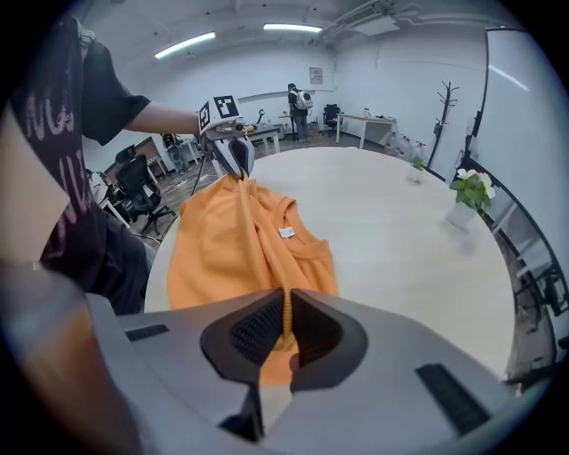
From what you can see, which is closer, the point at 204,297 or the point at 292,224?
the point at 204,297

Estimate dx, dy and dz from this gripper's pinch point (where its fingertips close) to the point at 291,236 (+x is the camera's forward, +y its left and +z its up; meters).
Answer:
(0.131, -0.010, 0.031)

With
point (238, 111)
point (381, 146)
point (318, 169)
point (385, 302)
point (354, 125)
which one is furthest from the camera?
point (354, 125)

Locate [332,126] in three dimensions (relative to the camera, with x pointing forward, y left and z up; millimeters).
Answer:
(3631, -1357, 3145)

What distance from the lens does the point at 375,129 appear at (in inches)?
104.34

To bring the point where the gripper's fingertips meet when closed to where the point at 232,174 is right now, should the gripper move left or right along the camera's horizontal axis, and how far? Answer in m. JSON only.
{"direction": "left", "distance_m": 0.119}

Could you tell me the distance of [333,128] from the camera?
3.803 m

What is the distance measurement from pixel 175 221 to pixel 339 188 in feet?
1.565

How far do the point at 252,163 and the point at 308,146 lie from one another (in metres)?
3.307

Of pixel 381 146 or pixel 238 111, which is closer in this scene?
pixel 238 111

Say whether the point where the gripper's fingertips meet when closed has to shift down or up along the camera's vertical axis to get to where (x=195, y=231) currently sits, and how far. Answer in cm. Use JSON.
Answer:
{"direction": "up", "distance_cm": 3.8}

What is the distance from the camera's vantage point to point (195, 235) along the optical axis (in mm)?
248

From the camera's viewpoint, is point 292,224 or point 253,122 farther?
point 253,122

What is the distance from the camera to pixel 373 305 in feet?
0.492

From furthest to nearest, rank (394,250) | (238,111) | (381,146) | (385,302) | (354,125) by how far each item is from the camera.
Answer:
1. (354,125)
2. (381,146)
3. (238,111)
4. (394,250)
5. (385,302)

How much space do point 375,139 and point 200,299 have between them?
4.247 meters

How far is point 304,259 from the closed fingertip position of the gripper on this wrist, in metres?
0.096

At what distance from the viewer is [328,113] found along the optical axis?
3460mm

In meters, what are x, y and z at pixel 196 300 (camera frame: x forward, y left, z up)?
(0.152, 0.132, -0.108)

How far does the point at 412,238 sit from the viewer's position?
0.691 feet

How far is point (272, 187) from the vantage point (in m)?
0.378

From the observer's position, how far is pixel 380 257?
0.649ft

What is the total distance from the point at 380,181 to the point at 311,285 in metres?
0.382

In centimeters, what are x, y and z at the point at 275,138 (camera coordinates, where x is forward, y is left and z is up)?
(129.3, 15.6, 93.1)

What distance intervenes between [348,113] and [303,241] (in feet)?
15.927

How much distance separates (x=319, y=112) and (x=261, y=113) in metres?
1.971

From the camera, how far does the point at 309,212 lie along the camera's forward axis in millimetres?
289
